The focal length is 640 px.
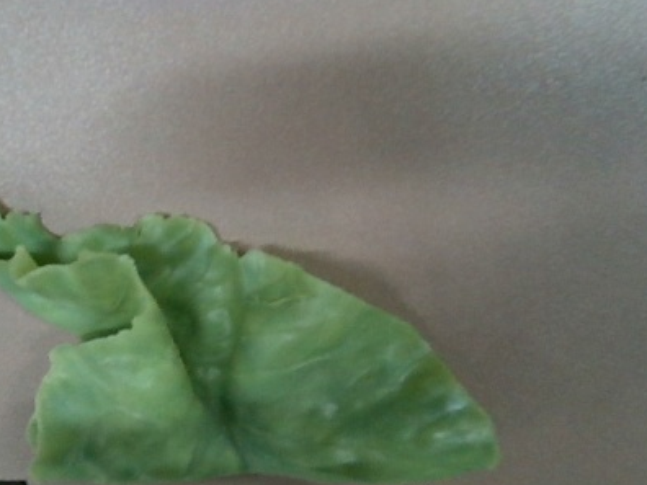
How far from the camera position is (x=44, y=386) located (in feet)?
0.487

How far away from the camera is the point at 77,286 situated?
14.4cm

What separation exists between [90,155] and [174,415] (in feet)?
0.223

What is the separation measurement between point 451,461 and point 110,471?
0.088 metres

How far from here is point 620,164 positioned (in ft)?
0.551

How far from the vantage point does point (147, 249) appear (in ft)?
0.511

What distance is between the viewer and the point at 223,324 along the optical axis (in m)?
0.154

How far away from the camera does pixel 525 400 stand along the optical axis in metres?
0.179

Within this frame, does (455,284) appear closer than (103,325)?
No

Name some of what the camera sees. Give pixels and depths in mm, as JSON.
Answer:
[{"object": "lettuce", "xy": [218, 384], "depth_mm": 156}]

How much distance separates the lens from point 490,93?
0.529 ft

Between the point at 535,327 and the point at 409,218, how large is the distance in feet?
0.152

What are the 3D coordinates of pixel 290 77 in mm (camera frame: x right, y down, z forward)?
(-8, -40, 156)

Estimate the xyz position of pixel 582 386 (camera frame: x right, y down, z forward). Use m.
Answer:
(0.071, 0.040, 0.180)

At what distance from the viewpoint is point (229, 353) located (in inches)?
6.09

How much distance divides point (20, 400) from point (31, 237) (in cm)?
4.7
